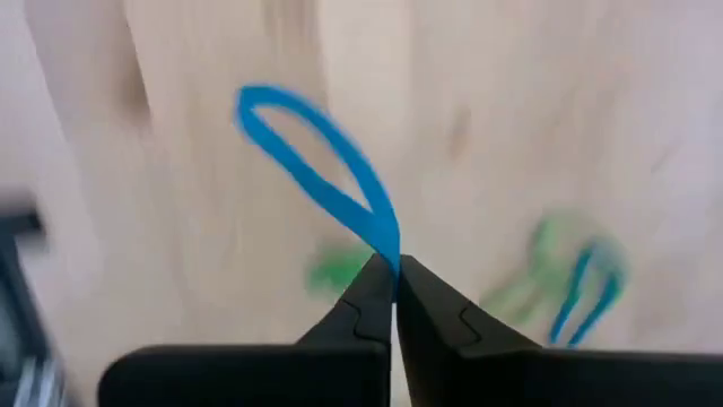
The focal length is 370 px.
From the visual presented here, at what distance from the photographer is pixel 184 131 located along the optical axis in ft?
0.64

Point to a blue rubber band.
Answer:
(322, 170)

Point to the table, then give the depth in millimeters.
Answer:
(475, 102), 203 millimeters

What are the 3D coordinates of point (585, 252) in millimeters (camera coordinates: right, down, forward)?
(142, 30, 231)

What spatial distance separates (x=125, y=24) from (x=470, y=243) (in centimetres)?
22.0

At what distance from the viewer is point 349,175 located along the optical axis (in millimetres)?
207

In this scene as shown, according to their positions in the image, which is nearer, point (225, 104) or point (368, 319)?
point (368, 319)

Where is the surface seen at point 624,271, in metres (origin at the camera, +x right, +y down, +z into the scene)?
(0.171, 0.043, 0.237)

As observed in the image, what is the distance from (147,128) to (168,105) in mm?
17

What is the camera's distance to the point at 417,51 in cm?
19.4

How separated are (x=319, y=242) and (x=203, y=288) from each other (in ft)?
0.24

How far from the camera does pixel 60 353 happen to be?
0.22 metres

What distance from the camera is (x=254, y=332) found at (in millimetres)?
225

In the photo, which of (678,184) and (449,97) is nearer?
(449,97)

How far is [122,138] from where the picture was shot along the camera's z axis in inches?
7.58

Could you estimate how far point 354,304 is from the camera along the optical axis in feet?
0.23

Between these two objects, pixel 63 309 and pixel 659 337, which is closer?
pixel 63 309

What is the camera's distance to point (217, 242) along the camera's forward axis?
210 millimetres

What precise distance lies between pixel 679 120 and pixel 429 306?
9.31 inches
